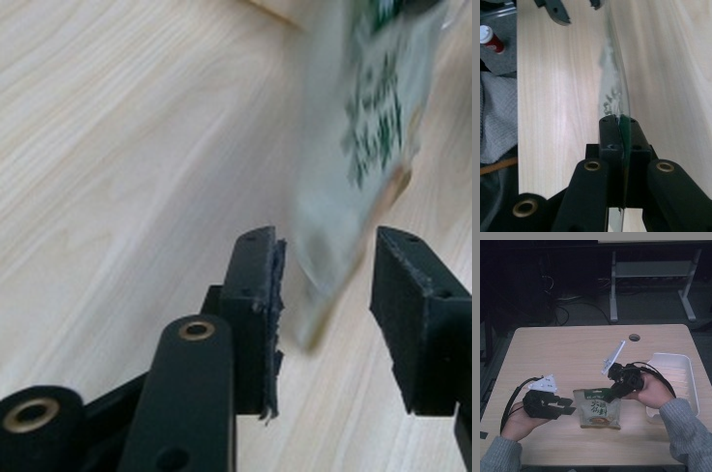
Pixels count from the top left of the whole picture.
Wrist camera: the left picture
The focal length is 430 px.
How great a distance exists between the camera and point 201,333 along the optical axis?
0.073 metres

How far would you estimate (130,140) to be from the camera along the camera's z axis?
273 millimetres

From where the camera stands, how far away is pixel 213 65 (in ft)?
1.012

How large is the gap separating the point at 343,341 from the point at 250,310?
0.503ft

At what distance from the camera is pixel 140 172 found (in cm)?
26.2

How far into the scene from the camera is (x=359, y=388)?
203mm

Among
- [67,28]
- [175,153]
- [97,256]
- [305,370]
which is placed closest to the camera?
[305,370]

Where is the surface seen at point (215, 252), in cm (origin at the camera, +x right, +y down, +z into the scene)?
(-1.1, 0.9, 23.8)

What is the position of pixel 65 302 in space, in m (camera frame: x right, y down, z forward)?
(-0.083, 0.033, 0.223)

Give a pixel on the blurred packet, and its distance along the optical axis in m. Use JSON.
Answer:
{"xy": [365, 126], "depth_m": 0.145}

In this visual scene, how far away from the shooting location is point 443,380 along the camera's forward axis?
7.5cm

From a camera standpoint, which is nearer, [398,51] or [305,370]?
[398,51]

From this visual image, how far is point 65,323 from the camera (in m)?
0.218

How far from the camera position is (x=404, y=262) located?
84 millimetres

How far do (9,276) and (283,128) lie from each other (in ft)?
0.589

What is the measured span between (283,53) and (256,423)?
0.255 metres

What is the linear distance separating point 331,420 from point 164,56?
0.261m
